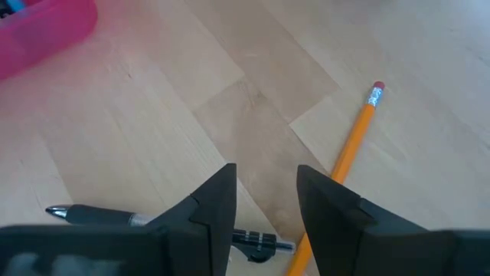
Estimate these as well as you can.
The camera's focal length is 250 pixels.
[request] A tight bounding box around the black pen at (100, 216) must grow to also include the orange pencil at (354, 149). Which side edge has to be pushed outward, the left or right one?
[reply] Right
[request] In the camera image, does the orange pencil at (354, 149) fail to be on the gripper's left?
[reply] Yes
